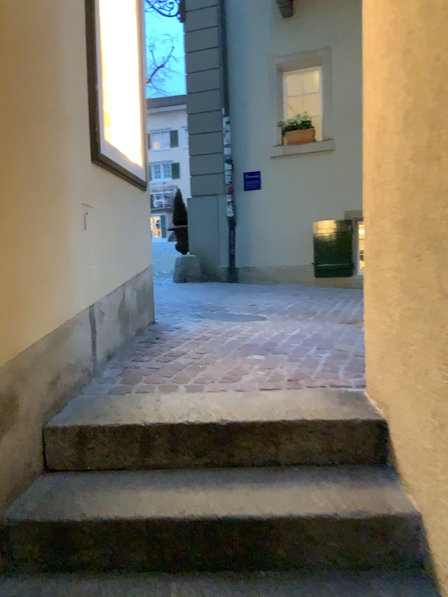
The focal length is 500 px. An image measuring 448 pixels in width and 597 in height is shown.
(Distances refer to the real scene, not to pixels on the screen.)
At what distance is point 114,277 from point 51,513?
1.54 meters

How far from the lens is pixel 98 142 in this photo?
255cm

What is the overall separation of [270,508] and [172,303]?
327cm

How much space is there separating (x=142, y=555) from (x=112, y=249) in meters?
1.73

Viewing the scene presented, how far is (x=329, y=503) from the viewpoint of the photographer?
1.51 m

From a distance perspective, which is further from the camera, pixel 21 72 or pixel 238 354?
pixel 238 354

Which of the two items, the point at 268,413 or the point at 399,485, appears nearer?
the point at 399,485

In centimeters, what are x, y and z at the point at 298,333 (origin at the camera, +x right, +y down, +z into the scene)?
(50, 28, 328)

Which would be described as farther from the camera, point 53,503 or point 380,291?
point 380,291

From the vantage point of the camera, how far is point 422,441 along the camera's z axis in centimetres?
139

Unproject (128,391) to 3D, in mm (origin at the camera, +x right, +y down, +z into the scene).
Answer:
(-415, 438, 2172)

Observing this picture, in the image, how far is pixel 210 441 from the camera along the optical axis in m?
1.82

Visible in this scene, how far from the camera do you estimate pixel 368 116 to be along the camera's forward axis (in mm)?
1787

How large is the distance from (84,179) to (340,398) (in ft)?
5.03

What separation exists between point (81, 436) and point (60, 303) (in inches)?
21.8

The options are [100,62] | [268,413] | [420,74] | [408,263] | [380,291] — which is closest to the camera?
[420,74]

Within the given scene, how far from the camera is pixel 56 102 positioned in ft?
6.64

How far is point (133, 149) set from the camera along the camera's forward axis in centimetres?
343

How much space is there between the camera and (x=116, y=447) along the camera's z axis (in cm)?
184

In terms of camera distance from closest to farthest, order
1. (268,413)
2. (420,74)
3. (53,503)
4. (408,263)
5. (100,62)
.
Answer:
1. (420,74)
2. (408,263)
3. (53,503)
4. (268,413)
5. (100,62)

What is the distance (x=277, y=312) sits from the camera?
433 centimetres

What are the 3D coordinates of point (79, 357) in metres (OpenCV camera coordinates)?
(-0.65, 0.29, 2.24)

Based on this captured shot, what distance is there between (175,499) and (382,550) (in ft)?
2.10
